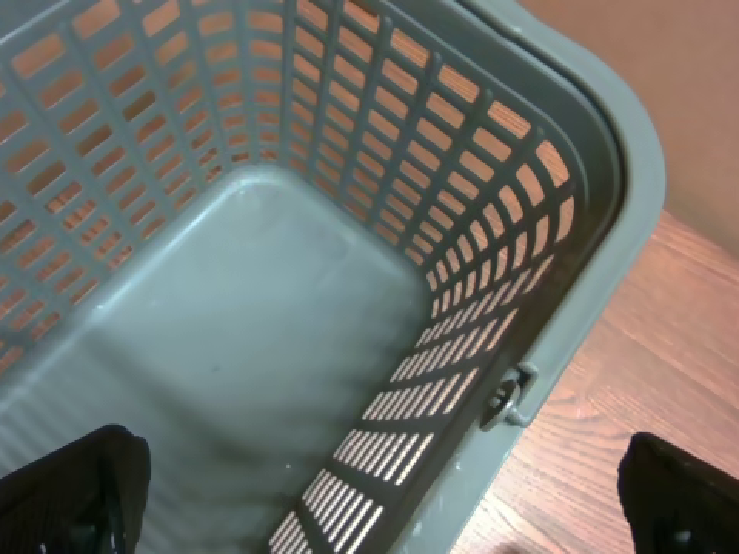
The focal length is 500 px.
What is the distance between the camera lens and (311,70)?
0.36 metres

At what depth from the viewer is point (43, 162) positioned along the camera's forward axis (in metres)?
0.29

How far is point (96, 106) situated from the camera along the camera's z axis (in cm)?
31.0

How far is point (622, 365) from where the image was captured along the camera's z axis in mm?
496

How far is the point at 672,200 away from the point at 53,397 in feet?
2.13

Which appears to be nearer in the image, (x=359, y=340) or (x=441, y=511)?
(x=441, y=511)

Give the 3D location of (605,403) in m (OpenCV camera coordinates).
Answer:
(0.230, 0.124, 0.480)

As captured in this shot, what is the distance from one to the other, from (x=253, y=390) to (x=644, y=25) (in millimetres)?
487

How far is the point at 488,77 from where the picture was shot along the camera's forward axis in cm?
25.0

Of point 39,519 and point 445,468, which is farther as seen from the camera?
point 445,468

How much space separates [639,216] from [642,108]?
0.05 m

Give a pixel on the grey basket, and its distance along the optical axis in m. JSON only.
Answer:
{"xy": [608, 139], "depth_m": 0.218}

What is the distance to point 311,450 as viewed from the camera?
410 millimetres

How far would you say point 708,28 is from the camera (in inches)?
16.88

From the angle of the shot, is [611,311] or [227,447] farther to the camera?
[611,311]

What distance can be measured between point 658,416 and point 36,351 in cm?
55.7

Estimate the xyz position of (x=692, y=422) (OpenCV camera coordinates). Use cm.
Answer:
(32.0, 14.4, 48.5)

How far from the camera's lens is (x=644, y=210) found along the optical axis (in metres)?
0.20
